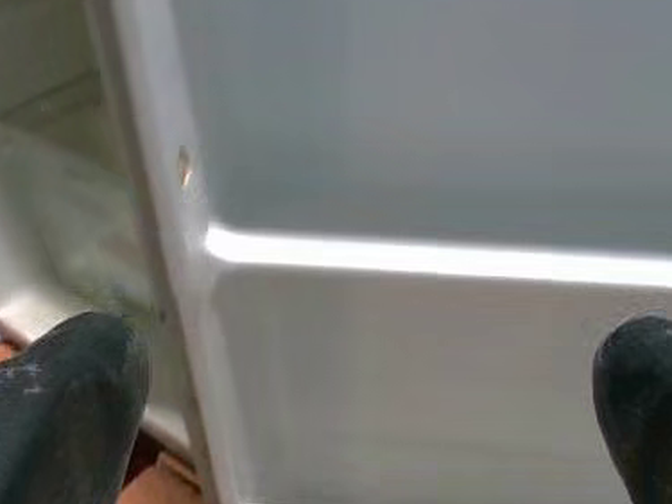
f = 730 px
* **depth reading for pixel (663, 348) (inches):** 3.6
* **pixel (448, 0) depth from viewpoint (inches):** 12.4
* **closer one (pixel (144, 81), pixel (235, 316)):** pixel (144, 81)
* **pixel (99, 474) distance from viewpoint (inches):** 3.3
* **sensor-to-pixel (178, 194) distance (inches):** 13.0
* **depth reading for pixel (352, 304) (inches):** 15.1
* **straight-line distance pixel (235, 316) to pixel (352, 304) (inches):** 2.4
